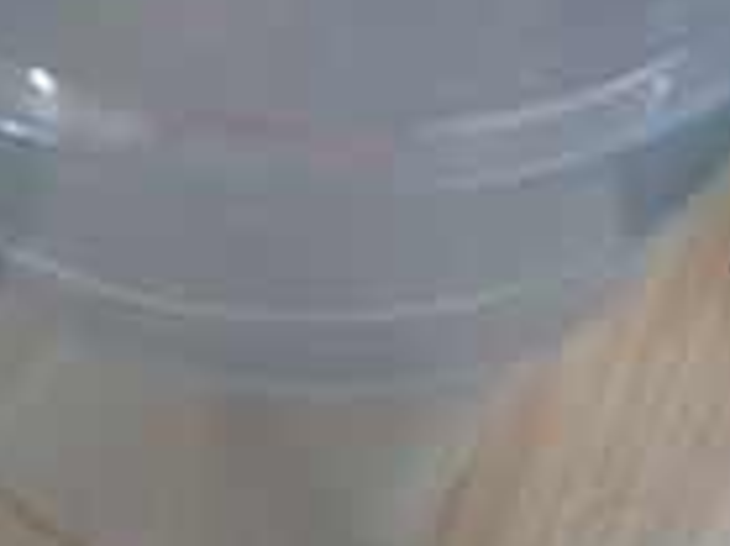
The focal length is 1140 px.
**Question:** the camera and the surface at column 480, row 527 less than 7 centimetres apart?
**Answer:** No.

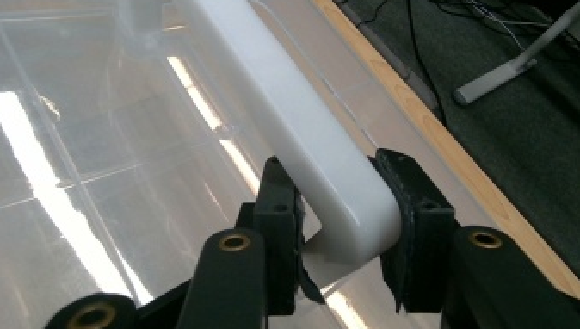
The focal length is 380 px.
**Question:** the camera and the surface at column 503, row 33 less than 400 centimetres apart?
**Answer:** Yes.

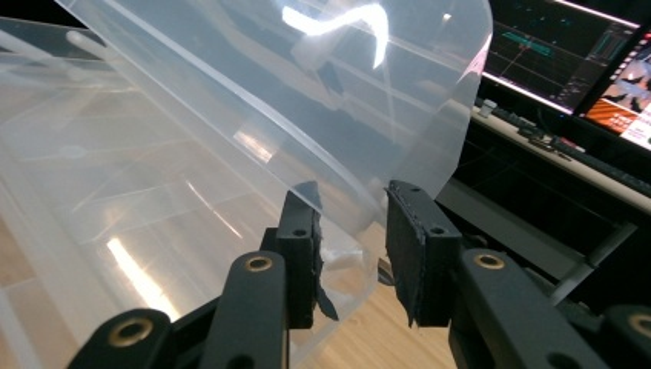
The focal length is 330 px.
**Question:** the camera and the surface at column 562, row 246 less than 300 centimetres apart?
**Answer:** Yes.

